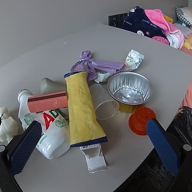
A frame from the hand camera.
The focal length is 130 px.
For my lab report, what is the width of the pink box at (47, 104)? (in millimeters)
=> 26mm.
I need to know which is nearer the camera, the pink box at (47, 104) or the foil bowl at (130, 88).
=> The pink box.
Report the depth value at the purple bag at (93, 67). (in millimeters)
=> 291mm.
